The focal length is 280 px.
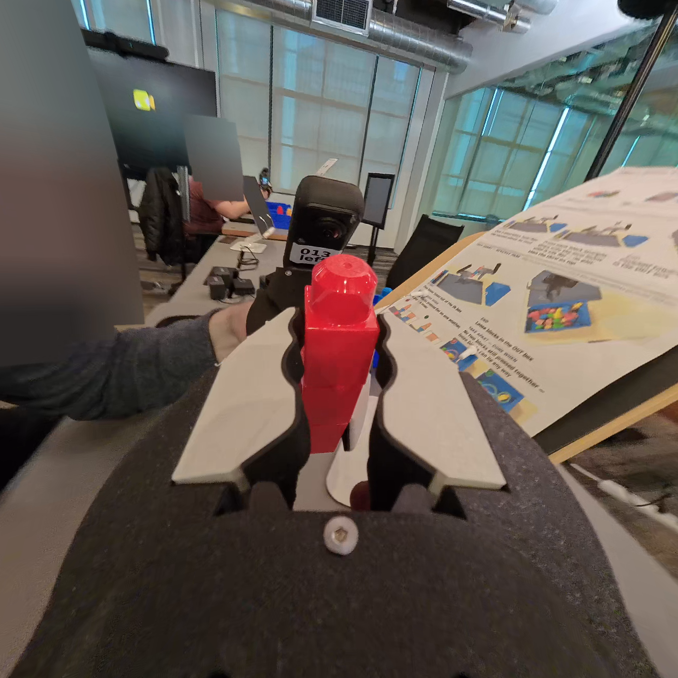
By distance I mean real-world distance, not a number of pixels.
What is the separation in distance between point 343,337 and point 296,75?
5620 millimetres

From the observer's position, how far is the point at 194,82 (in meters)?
2.863

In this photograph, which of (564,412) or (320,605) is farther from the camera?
(564,412)

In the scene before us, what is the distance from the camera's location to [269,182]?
461.8 centimetres

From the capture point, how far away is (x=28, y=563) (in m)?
0.268

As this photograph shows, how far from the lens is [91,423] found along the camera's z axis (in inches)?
16.15

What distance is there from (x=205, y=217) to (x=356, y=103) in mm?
3837

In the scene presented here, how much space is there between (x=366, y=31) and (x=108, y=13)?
10.503 feet

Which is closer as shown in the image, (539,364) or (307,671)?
(307,671)

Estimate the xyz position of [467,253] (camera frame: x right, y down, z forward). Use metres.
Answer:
(0.192, -0.128, 0.423)

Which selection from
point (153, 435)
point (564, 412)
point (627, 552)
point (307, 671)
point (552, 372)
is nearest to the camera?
point (307, 671)

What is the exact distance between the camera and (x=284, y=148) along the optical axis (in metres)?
4.581

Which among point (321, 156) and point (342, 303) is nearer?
point (342, 303)

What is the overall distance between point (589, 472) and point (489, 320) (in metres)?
1.628

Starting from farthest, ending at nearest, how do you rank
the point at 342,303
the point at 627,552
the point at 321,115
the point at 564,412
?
the point at 321,115, the point at 627,552, the point at 564,412, the point at 342,303

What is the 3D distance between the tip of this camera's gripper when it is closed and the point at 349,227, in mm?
84

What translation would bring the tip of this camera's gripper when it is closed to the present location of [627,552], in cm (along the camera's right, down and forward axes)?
(36.4, 28.0, 21.7)

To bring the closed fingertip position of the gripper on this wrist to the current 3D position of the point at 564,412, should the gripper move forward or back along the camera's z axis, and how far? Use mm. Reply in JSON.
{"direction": "forward", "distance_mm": 68}

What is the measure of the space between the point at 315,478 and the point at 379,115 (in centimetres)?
567.4

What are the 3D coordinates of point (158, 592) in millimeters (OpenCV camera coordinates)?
(-27, 38, 42)

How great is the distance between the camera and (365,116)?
453.8 cm

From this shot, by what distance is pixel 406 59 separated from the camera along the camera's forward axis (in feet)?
13.664

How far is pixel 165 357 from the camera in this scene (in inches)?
13.42

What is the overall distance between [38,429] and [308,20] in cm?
493.3

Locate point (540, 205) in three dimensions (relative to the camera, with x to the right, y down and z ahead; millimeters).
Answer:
(296, -196, 417)

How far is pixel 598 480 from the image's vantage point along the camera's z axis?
1298mm

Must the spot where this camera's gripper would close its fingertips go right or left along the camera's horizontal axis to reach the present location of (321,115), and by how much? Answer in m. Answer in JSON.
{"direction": "left", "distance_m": 0.280}
